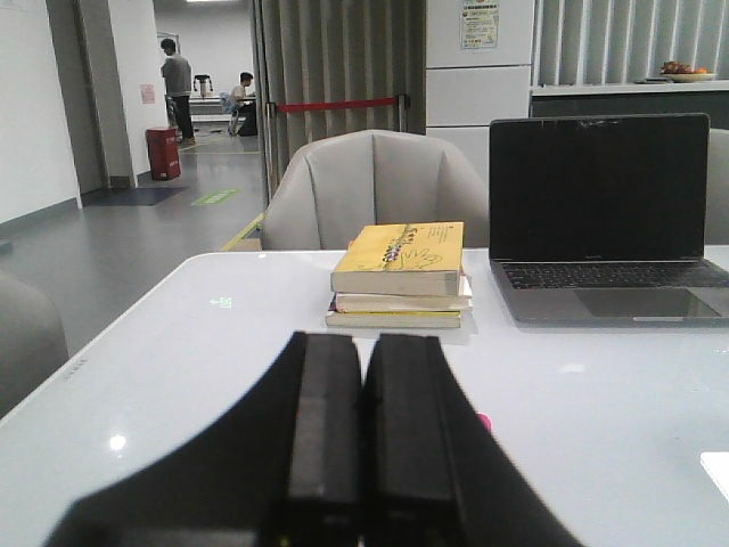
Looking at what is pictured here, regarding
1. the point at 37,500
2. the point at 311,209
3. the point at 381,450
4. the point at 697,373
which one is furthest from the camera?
the point at 311,209

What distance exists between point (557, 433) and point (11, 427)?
447 millimetres

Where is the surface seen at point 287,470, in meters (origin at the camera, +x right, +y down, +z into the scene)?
(-0.010, 0.029, 0.074)

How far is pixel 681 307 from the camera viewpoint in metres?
0.637

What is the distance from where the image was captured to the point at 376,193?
3.906 ft

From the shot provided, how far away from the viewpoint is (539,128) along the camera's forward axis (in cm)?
78.6

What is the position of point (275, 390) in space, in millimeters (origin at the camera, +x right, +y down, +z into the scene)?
(-15, 24, 94)

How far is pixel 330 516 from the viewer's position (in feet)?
0.227

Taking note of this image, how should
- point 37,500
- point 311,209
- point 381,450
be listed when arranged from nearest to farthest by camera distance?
point 381,450
point 37,500
point 311,209

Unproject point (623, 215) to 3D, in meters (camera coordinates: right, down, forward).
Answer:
(0.366, -0.046, 0.798)

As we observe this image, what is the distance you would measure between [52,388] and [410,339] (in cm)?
53.2

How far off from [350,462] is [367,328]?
1.830ft

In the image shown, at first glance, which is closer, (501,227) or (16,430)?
(16,430)

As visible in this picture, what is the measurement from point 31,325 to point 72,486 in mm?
392

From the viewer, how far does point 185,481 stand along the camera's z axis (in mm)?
69

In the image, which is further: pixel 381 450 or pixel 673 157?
pixel 673 157

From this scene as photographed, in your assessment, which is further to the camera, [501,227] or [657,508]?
[501,227]

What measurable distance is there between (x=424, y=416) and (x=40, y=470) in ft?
1.436

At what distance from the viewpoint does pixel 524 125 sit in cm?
78.7

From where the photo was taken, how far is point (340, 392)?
0.094 m

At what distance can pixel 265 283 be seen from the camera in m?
0.790

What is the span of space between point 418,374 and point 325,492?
0.031 meters

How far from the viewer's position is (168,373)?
55.2 cm
